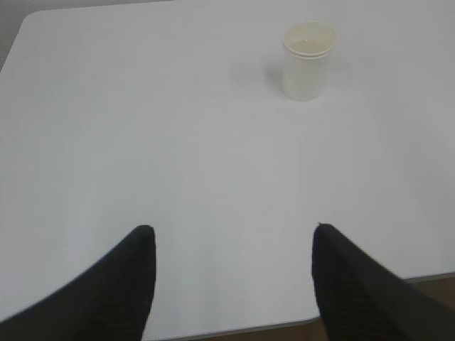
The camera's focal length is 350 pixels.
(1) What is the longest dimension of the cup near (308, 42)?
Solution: 10.4 cm
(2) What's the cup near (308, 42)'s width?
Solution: 5.7 cm
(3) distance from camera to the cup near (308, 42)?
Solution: 46.2 cm
